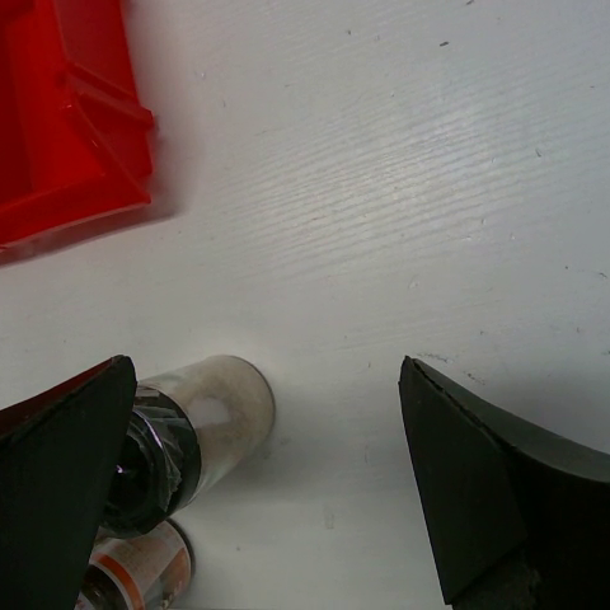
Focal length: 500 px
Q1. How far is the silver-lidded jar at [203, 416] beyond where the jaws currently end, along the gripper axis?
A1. About 3 cm

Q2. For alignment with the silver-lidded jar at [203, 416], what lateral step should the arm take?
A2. 3 cm left

